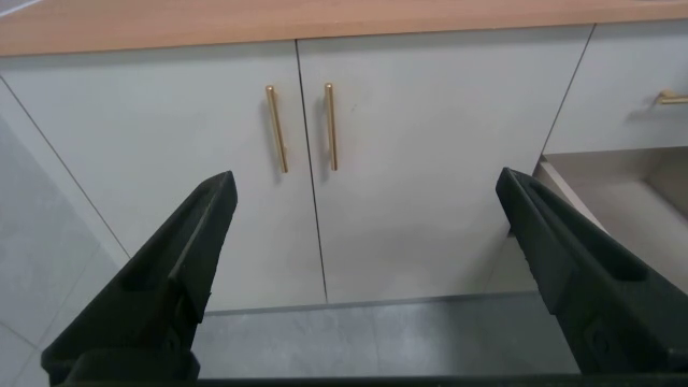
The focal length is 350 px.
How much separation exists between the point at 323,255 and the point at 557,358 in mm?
666

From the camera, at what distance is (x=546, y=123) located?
55.3 cm

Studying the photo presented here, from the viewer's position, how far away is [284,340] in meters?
0.90

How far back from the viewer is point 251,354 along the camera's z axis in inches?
34.80

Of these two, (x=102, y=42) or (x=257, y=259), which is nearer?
(x=102, y=42)

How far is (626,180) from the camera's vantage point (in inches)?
30.41

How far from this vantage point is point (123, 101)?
0.47 meters

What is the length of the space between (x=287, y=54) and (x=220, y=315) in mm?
759

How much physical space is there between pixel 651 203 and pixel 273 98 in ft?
2.65

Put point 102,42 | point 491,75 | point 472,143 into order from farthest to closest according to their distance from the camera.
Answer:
1. point 472,143
2. point 491,75
3. point 102,42

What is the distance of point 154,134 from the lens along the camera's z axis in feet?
1.66

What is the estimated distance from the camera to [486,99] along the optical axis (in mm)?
514

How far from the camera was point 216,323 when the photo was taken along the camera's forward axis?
3.073 feet

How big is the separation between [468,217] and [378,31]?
419 millimetres

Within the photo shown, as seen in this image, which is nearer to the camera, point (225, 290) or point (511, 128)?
point (511, 128)

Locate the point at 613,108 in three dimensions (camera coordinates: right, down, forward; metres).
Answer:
(0.431, -0.145, 0.544)

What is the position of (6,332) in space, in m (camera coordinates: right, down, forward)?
(-0.463, 0.185, 0.470)
